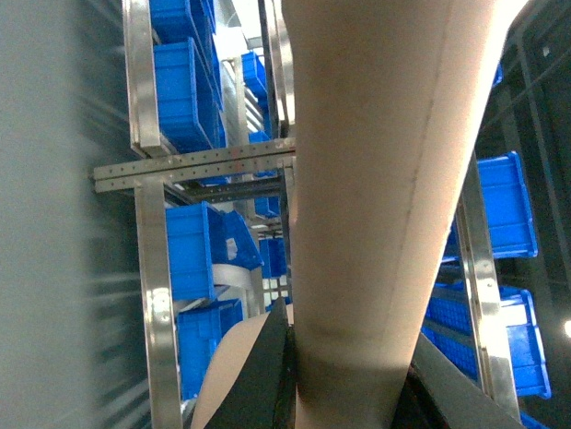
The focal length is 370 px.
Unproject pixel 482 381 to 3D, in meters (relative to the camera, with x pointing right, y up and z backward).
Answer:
(0.629, -0.535, -1.151)

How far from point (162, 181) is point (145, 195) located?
0.08 metres

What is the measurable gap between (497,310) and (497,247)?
211 mm

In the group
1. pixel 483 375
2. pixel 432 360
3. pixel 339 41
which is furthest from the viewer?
pixel 483 375

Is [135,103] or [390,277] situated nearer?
[390,277]

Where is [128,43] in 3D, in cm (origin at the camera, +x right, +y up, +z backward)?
(-57.2, 62.3, -137.1)

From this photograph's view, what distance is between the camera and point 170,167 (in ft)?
4.87

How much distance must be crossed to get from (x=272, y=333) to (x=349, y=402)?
0.069ft

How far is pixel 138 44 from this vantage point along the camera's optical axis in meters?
1.42

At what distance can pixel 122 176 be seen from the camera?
1.51 m

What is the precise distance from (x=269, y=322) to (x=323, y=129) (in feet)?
0.16

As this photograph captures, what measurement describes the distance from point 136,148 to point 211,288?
1.913 ft

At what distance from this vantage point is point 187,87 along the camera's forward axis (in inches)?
56.27

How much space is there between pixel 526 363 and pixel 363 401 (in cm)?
149.6

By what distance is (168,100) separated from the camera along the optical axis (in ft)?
4.65

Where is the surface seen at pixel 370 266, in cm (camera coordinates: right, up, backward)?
(1.4, -0.8, -6.0)

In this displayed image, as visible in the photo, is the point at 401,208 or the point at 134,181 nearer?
the point at 401,208

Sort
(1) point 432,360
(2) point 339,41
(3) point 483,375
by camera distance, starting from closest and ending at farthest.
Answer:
(2) point 339,41 < (1) point 432,360 < (3) point 483,375

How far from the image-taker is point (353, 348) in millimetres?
68

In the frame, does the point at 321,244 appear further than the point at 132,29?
No

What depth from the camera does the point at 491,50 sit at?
0.164ft

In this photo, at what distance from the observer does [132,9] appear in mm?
1439

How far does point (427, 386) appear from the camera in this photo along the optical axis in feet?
0.21
